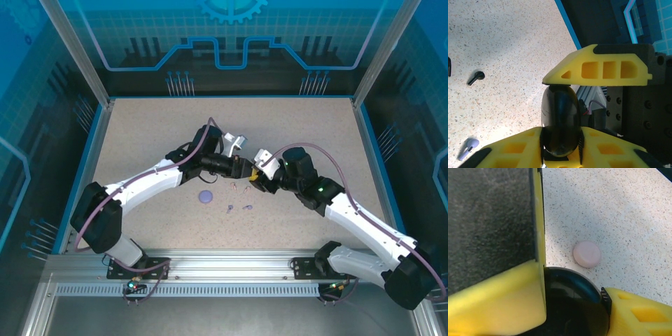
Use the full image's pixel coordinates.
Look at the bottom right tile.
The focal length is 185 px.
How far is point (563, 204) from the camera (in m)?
0.384
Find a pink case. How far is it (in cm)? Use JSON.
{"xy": [587, 253], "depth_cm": 31.9}
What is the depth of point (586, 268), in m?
0.322
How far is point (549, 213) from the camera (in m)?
0.365
